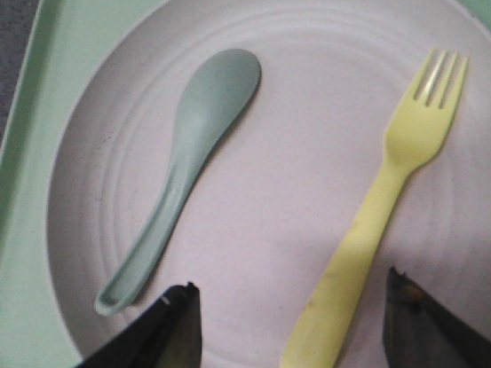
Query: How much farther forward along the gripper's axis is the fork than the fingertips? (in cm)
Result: 8.1cm
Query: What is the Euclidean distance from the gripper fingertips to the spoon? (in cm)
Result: 12.6cm
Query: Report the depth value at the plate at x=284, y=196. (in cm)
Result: 21.5cm
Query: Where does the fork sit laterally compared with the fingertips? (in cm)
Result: right by 3.9cm
